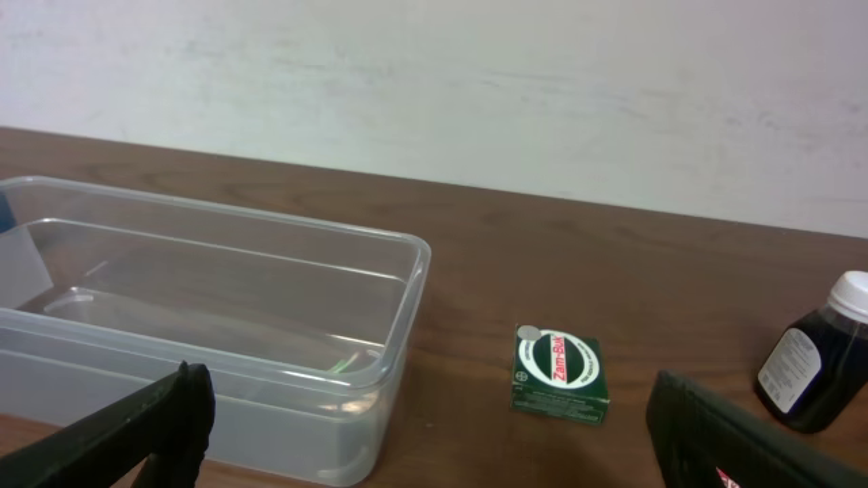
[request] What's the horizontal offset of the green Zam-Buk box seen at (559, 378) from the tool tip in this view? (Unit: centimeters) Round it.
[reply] Right by 9 cm.
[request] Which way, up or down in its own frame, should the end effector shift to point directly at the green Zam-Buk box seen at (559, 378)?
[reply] Down.
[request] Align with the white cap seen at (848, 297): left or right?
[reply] Right.
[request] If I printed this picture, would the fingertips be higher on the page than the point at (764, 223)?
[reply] No.
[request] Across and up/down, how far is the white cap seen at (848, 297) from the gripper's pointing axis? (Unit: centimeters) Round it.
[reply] Right by 25 cm, down by 7 cm.
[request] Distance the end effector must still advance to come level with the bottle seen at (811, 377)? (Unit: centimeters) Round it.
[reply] ~15 cm.
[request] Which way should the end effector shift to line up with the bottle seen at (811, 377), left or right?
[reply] Right.
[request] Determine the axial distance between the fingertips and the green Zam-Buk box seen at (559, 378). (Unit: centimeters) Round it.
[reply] ~16 cm.
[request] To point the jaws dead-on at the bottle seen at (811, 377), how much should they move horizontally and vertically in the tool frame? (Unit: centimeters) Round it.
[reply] Right by 25 cm, down by 13 cm.
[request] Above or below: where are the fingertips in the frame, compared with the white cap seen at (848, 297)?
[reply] Below.
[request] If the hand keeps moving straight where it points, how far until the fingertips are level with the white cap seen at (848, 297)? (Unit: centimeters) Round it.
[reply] ~16 cm.
